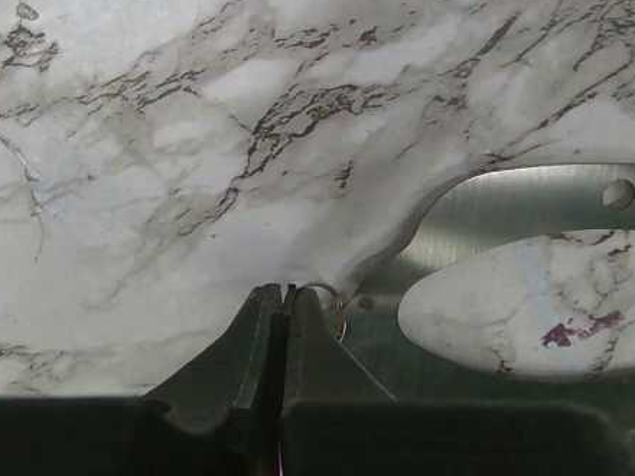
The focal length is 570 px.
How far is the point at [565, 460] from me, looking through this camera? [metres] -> Around 0.031 m.
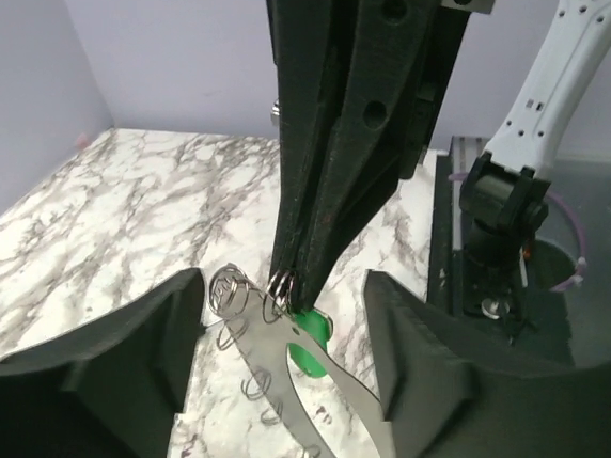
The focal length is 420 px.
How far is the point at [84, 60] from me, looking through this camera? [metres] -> Around 0.857 m.
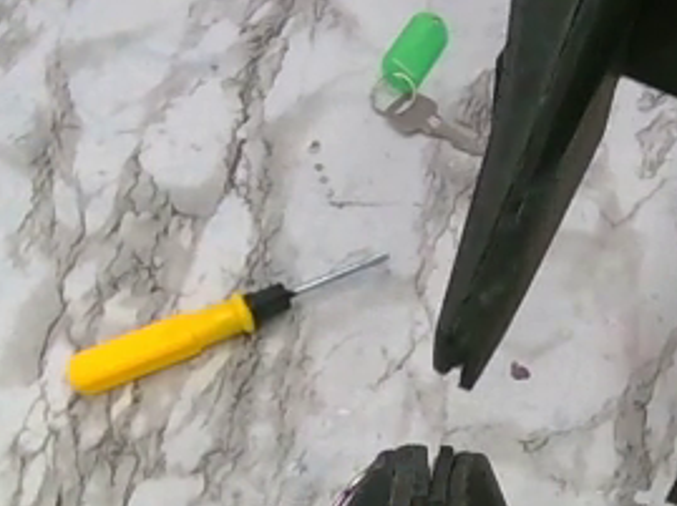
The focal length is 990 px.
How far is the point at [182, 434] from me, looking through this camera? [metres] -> Around 0.431 m.
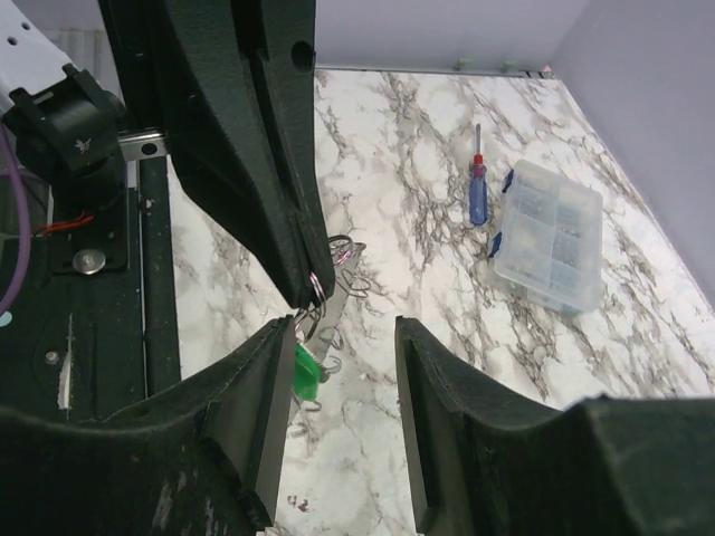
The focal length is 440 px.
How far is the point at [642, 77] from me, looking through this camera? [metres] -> Around 0.694 m.
